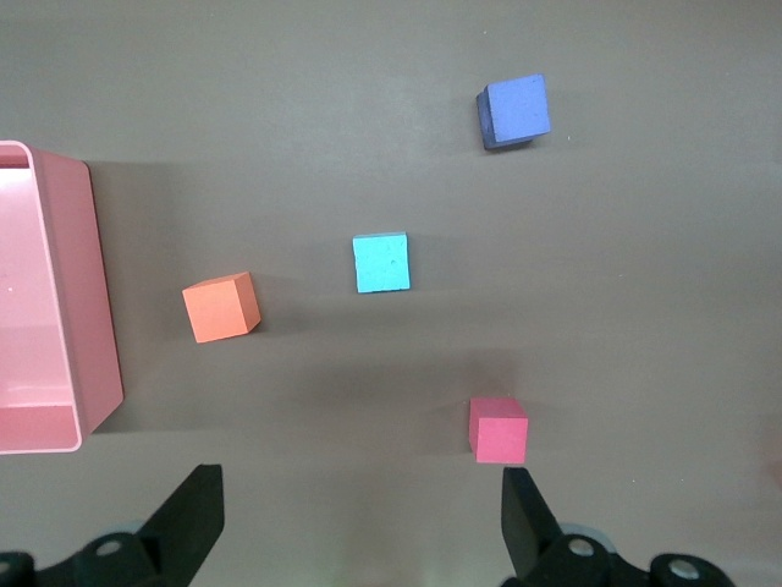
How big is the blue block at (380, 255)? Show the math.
Physical size ≈ 6.1 cm
Edges: (379, 233), (383, 289)
Size in the image = √((383 − 379)² + (289 − 233)²) = 56 px
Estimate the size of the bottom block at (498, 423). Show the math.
Physical size ≈ 7.8 cm
Edges: (498, 398), (498, 462)
Size in the image = 462 − 398 = 64 px
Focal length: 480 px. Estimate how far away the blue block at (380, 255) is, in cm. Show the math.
Distance = focal length × physical size / size in the image = 480 × 6.1 / 56 = 52.3 cm
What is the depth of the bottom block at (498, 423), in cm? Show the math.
Distance = focal length × physical size / size in the image = 480 × 7.8 / 64 = 58.5 cm
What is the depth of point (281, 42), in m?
0.522
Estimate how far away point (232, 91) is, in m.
0.532
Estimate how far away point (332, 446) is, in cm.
62.2
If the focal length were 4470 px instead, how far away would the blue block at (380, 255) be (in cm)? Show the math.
Distance = focal length × physical size / size in the image = 4470 × 6.1 / 56 = 486.9 cm
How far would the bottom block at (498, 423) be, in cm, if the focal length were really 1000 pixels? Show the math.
Distance = focal length × physical size / size in the image = 1000 × 7.8 / 64 = 121.9 cm
